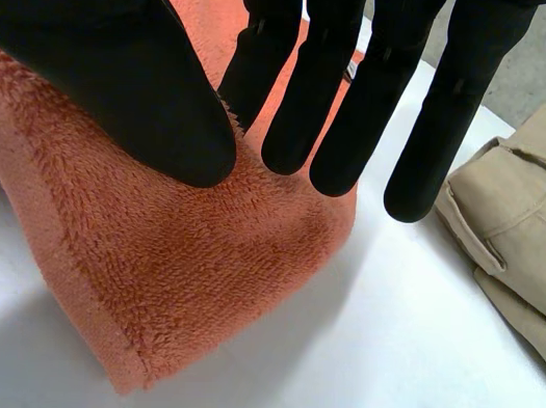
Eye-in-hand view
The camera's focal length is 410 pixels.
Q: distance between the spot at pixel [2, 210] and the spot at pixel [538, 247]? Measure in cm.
23.1 cm
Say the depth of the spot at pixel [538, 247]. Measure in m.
Roughly 0.200 m from the viewpoint.
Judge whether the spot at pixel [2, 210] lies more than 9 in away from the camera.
No.
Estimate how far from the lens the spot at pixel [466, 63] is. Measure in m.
Depth: 0.107 m.
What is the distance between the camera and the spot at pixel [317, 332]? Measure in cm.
Approximately 16.3 cm.
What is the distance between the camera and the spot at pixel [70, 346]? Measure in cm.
Estimated at 11.9 cm.
